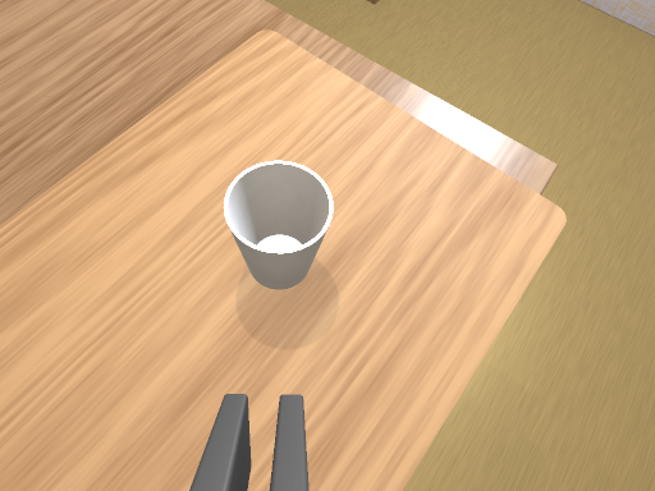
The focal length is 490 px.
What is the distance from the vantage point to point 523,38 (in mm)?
1606

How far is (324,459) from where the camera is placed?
364 millimetres

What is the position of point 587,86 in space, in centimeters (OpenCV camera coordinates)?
(81.9, -50.1, 152.7)

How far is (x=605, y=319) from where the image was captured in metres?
1.161

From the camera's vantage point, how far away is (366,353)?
404 millimetres

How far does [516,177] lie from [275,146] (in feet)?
0.825

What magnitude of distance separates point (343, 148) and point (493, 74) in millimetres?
1211

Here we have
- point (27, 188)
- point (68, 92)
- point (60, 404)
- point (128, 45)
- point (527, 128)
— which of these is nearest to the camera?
point (60, 404)

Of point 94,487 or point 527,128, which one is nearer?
point 94,487

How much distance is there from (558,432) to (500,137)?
2.551ft

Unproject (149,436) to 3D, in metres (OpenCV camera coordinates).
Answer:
(-0.133, 0.142, 0.361)

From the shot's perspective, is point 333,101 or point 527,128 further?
point 527,128

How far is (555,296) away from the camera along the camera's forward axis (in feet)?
3.864

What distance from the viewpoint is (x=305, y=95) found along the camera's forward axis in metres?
0.530

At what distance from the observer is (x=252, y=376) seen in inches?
15.25

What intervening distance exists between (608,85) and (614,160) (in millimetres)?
307

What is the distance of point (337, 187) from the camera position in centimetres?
47.8
